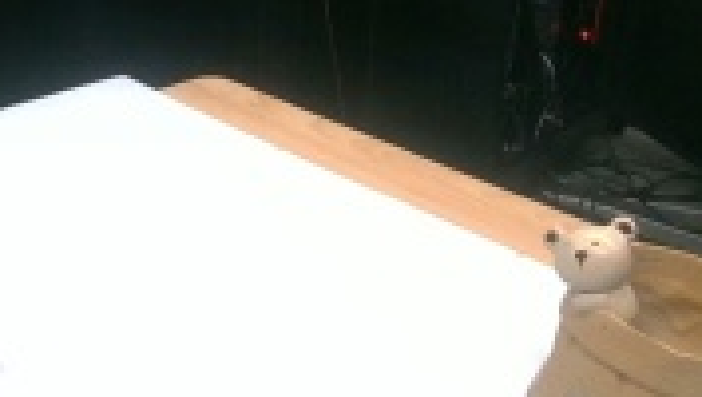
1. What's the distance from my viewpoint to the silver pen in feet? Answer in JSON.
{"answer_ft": null}
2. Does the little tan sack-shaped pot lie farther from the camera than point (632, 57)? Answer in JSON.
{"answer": false}
